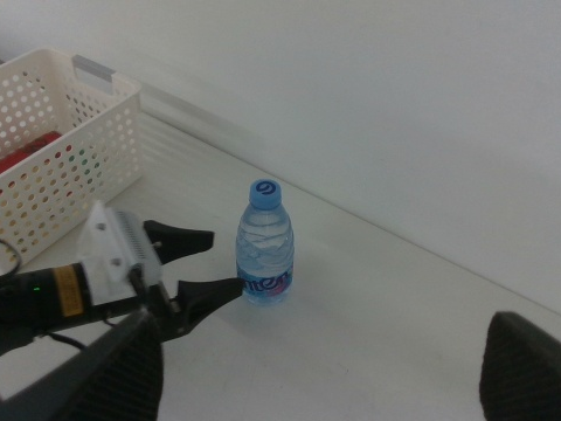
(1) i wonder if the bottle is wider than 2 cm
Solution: yep
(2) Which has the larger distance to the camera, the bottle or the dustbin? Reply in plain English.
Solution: The dustbin is the more distant one.
